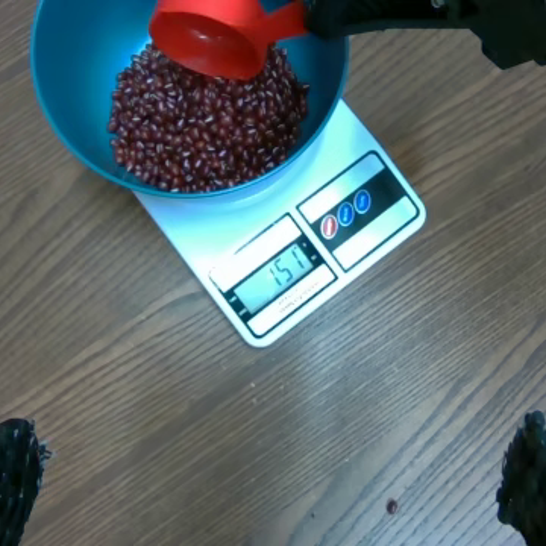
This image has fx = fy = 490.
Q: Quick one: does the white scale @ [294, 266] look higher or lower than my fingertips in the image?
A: The white scale @ [294, 266] is higher in the image.
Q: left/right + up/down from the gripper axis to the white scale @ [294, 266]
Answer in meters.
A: Shift 0.009 meters right and 0.069 meters down.
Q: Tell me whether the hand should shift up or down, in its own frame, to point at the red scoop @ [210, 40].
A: Go up.
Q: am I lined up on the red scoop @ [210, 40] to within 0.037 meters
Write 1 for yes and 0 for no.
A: 0
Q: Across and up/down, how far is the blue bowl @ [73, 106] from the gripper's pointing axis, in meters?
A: Move the gripper 0.119 meters left and 0.035 meters up.
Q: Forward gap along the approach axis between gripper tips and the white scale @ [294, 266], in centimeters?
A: Approx. 22.9 centimeters.
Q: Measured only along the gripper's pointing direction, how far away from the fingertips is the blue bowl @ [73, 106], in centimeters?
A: Around 22.4 centimeters forward.
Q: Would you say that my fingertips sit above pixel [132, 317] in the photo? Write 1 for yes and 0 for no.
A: 0.
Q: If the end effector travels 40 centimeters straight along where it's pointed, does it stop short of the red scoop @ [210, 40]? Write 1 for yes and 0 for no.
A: 0
